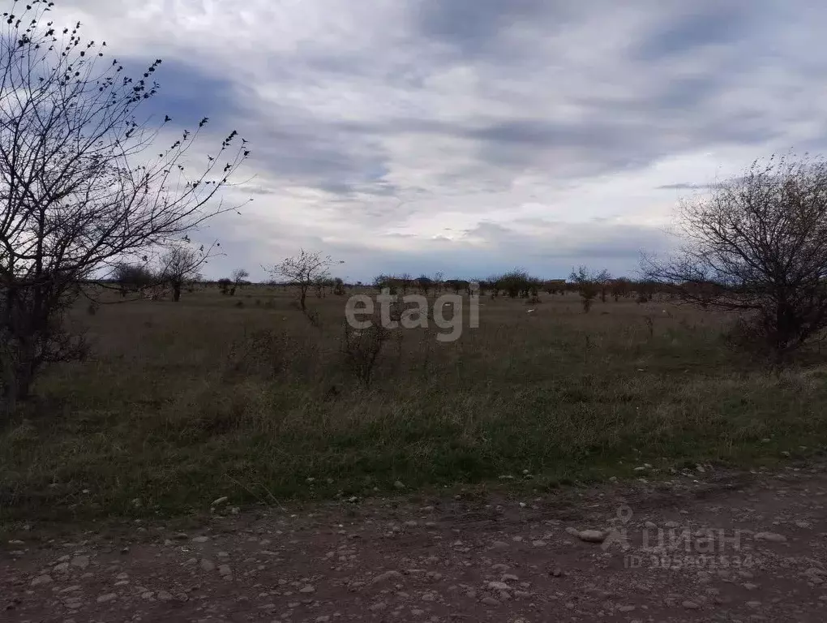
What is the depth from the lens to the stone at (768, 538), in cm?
393.2
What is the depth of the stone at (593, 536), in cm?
389.3
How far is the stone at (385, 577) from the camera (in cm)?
336.7
